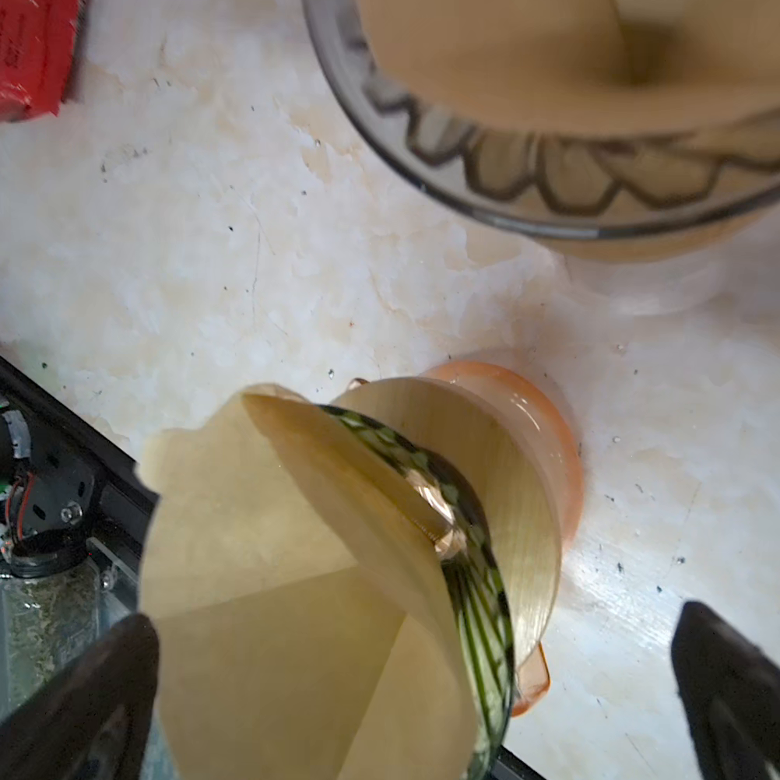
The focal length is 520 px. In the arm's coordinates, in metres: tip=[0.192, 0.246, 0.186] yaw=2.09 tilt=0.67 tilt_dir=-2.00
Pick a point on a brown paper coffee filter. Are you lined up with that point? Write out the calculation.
Brown paper coffee filter: pixel (598, 15)
Where the gripper would land if it went straight down: (435, 605)
Gap right in the picture: about 0.032 m
Gap up in the picture: about 0.123 m
Picture right, in the arm's axes = (cos(yaw), sin(yaw)) = (cos(2.09), sin(2.09)) = (-0.496, 0.868)
Picture up, in the arm's axes = (-sin(yaw), cos(yaw)) = (-0.868, -0.496)
Move = gap right * picture right + gap up * picture up = 0.032 * (-0.496, 0.868) + 0.123 * (-0.868, -0.496) = (-0.123, -0.033) m
New position = tip + move = (0.192, 0.246) + (-0.123, -0.033) = (0.069, 0.213) m
Distance to move = sqrt((-0.123)^2 + (-0.033)^2) = 0.127 m
Lined up (within 0.02 m)? 0.127 >= 0.02, so no
